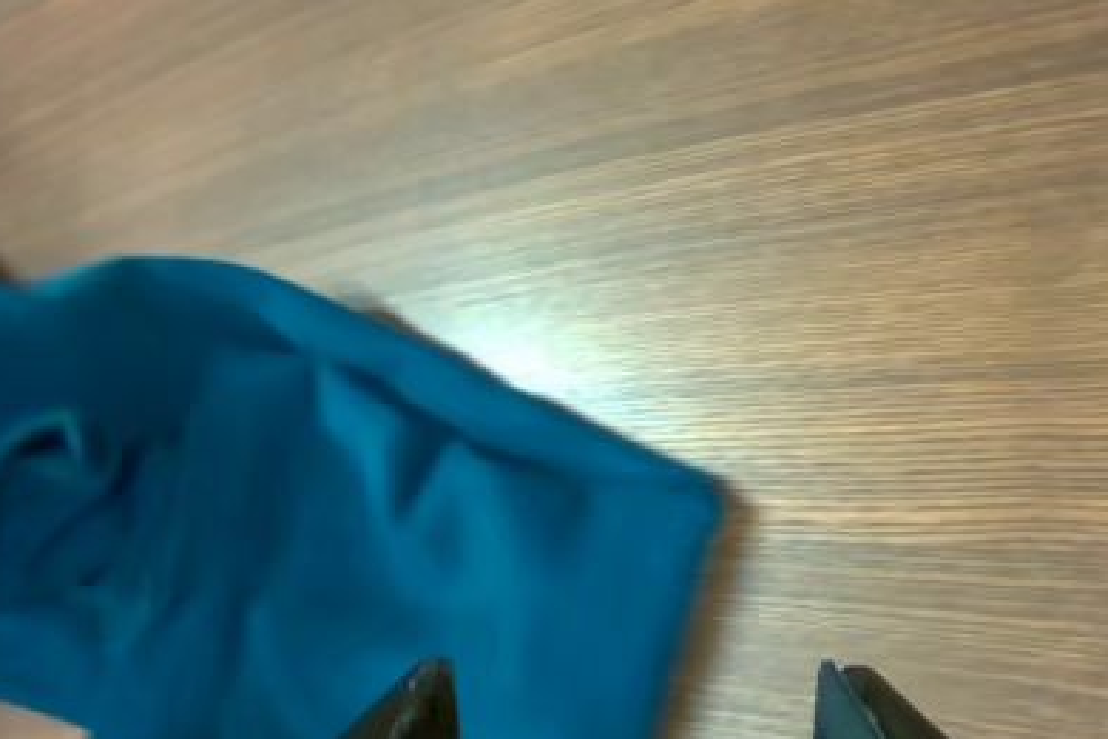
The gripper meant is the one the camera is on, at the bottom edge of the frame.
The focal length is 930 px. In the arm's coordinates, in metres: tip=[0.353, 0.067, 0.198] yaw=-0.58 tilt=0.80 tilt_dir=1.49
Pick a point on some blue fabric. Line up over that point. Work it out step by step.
Blue fabric: pixel (151, 498)
Where the gripper would land: (970, 644)
Error right in the picture ≈ -0.389 m
Error up in the picture ≈ 0.062 m
Picture right, in the arm's axes = (cos(yaw), sin(yaw)) = (cos(-0.58), sin(-0.58)) = (0.836, -0.548)
Picture up, in the arm's axes = (-sin(yaw), cos(yaw)) = (0.548, 0.836)
Move = error right × picture right + error up × picture up = -0.389 × (0.836, -0.548) + 0.062 × (0.548, 0.836) = (-0.291, 0.265) m
Goal = tip + move = (0.353, 0.067) + (-0.291, 0.265) = (0.062, 0.332) m
Distance to move = √((-0.291)² + 0.265²) = 0.394 m
Lined up to begin with (within 0.02 m)? 0.394 ≥ 0.02, so no
